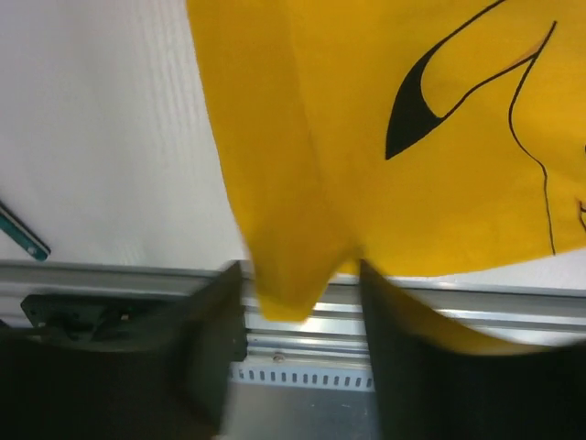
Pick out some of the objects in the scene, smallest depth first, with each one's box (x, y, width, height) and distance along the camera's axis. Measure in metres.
1. green pen: [0, 202, 50, 59]; 0.263 m
2. metal rail: [0, 262, 586, 178]; 0.365 m

